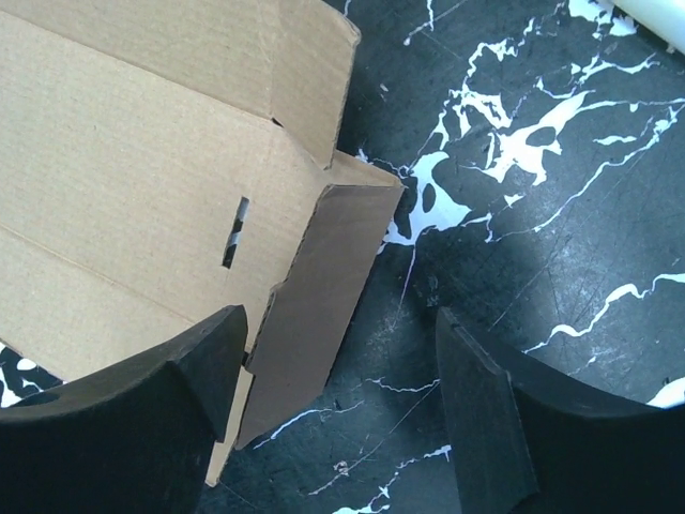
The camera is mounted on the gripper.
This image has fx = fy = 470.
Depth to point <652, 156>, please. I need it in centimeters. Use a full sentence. The camera sees point <652, 156> at a depth of 14.5 centimeters.
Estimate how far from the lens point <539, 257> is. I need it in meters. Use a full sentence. From the viewpoint of this photo, point <539, 257> is 0.157 meters away.
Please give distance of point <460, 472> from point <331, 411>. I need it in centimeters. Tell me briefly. Straight-line distance, point <460, 472> to point <331, 411>: 7.4 centimeters.
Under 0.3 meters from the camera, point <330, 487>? yes
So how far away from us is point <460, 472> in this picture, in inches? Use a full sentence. The estimated depth of point <460, 472> from the camera is 4.7 inches.
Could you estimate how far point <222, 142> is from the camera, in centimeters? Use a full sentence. In camera coordinates, point <222, 142> has a depth of 17.6 centimeters.
